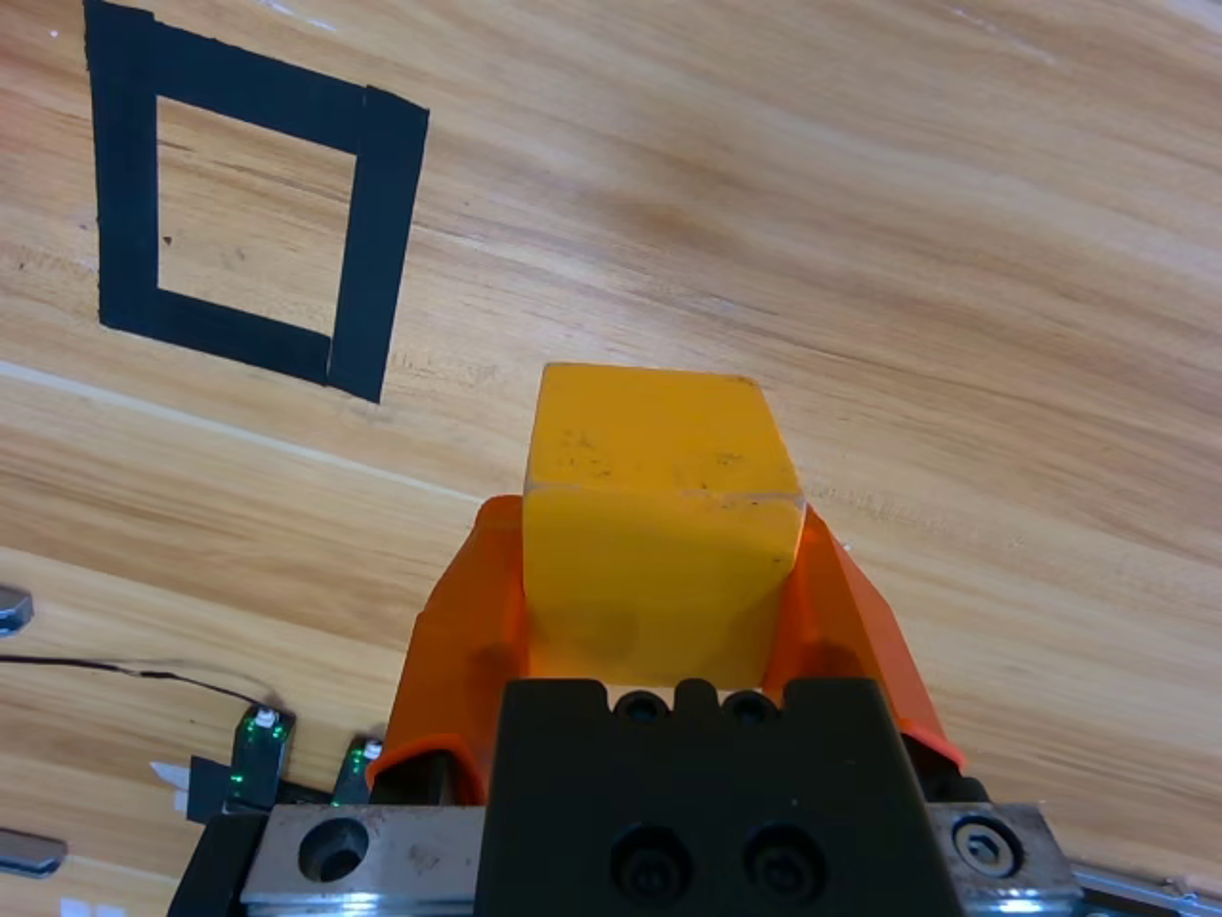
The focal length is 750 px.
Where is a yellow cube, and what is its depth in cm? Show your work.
Position in the image: (663, 507)
Endpoints: (524, 518), (797, 538)
Apparent span = √((797 - 524)² + (538 - 518)²) = 274 px
True span ≈ 4.3 cm
Depth = focal length × true span / apparent span = 750 × 4.3 / 274 = 11.8 cm
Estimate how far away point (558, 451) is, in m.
0.121
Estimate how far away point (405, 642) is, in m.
0.331
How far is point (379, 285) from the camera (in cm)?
25.2
